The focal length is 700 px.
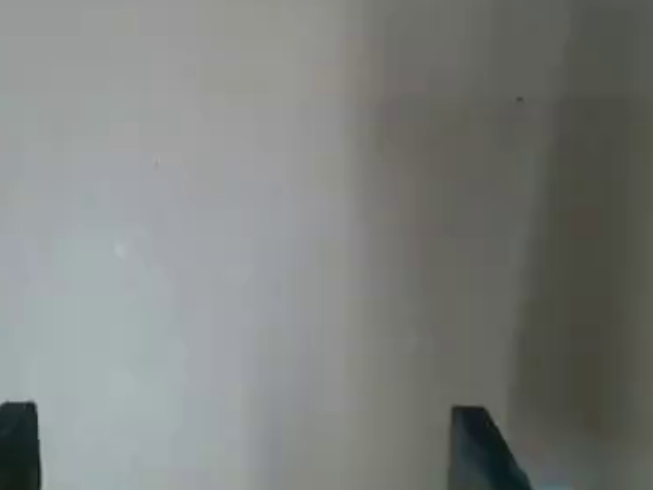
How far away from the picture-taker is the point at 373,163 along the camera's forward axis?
569 millimetres

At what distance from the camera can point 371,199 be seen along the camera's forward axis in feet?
1.881

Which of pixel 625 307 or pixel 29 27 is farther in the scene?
pixel 625 307

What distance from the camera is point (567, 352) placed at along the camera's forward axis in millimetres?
602

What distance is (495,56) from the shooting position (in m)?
0.564

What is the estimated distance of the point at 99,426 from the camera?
58.3 cm

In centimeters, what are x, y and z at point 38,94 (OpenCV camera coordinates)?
(-23.2, -12.1, 54.3)

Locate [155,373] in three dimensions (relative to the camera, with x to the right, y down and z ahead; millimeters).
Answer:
(-142, 106, 581)

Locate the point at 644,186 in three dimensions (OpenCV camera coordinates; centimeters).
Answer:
(26.2, -4.9, 58.7)

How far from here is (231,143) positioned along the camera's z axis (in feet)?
1.834

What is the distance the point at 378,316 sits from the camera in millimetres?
587

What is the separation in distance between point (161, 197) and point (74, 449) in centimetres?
22.4

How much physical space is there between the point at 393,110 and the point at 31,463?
0.464m

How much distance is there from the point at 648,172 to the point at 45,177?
494 mm

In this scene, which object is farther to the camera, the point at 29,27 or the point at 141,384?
the point at 141,384

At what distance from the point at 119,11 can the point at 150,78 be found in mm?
59

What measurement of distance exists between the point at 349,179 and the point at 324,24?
0.126 meters

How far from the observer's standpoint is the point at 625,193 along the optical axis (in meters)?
0.587

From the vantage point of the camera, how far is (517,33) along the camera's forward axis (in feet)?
1.847

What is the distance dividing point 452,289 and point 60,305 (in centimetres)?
32.3

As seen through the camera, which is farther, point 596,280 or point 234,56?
point 596,280
